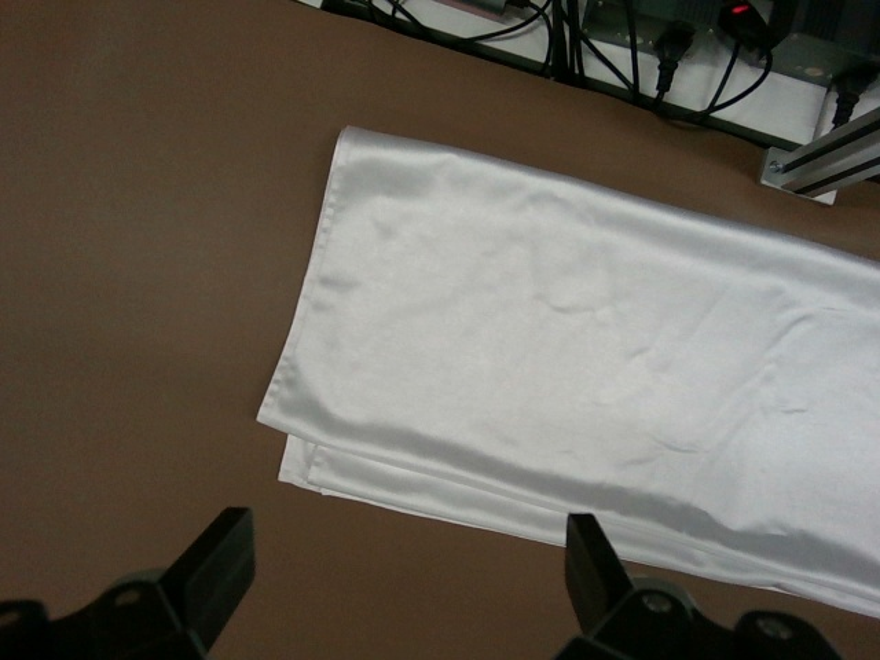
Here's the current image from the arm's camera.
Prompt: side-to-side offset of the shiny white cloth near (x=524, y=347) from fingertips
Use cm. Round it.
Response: right: 9 cm

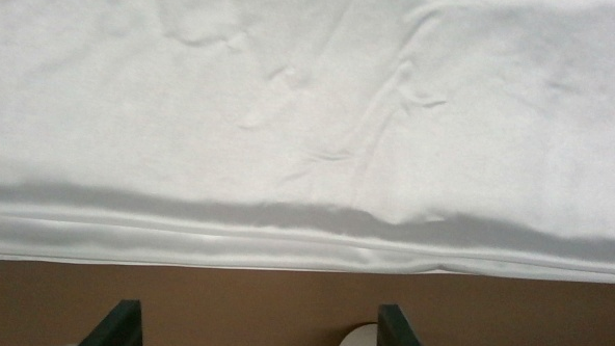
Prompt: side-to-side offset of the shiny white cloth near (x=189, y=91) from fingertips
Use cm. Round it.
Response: left: 9 cm

